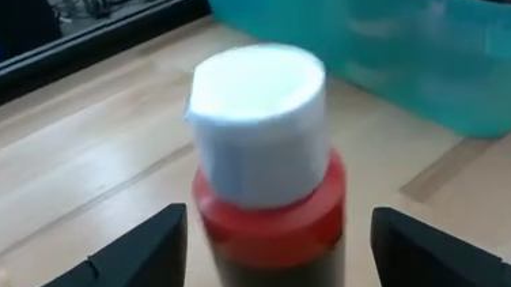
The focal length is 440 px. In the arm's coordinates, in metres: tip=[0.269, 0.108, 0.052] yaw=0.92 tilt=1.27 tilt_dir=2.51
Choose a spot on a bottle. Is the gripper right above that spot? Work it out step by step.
Bottle: at (268, 253)
Where the gripper would land: (281, 223)
Gap right in the image ≈ -0.003 m
Gap up in the image ≈ -0.020 m
Image right, in the arm's axes = (cos(yaw), sin(yaw)) = (cos(0.92), sin(0.92)) = (0.606, 0.796)
Image up, in the arm's axes = (-sin(yaw), cos(yaw)) = (-0.796, 0.606)
Move = gap right × image right + gap up × image up = -0.003 × (0.606, 0.796) + (-0.020) × (-0.796, 0.606) = (0.014, -0.015) m
Target = tip + move = (0.269, 0.108) + (0.014, -0.015) = (0.283, 0.093) m
Distance to move = √(0.014² + (-0.015)²) = 0.021 m
Lined up (within 0.02 m)? 0.021 ≥ 0.02, so no
